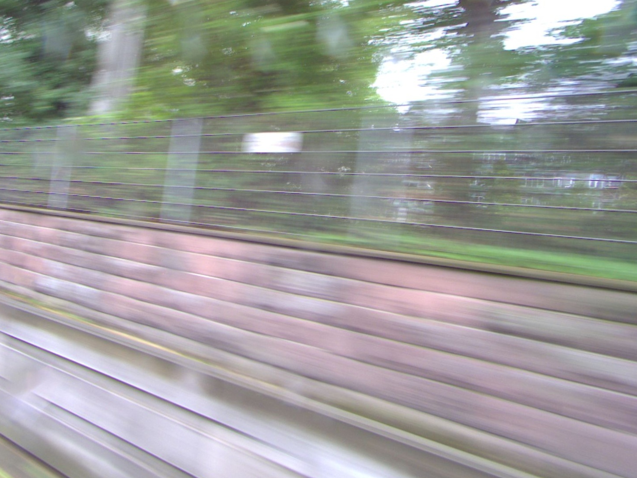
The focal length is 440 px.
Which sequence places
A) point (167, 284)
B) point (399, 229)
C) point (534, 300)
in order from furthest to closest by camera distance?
point (167, 284) → point (399, 229) → point (534, 300)

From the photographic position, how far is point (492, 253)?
11.5ft

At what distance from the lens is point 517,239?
143 inches

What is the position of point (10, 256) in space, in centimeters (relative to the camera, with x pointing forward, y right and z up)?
(669, -499, -27)

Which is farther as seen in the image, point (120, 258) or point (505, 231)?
point (120, 258)

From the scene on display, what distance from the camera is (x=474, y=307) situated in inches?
135

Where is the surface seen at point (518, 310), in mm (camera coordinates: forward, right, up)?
(3291, 1432, -496)

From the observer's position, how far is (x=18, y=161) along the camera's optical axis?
6957mm

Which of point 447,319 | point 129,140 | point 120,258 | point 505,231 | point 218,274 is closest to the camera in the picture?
point 447,319

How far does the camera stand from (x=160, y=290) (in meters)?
5.04

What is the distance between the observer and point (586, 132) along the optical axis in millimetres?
3339

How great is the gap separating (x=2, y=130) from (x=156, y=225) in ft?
14.8

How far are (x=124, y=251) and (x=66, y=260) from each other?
1271 millimetres

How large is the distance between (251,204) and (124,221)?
1.89 m

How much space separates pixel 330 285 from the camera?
13.2 ft

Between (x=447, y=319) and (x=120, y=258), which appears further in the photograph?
(x=120, y=258)

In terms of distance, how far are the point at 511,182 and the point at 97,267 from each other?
506 cm

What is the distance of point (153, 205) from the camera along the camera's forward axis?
5408mm

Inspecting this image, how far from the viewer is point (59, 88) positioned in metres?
7.29

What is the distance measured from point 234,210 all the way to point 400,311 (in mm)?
2119

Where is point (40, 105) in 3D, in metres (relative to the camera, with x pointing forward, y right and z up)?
(7.19, -4.82, 2.23)

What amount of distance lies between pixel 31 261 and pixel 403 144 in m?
5.81

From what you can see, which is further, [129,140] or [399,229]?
[129,140]
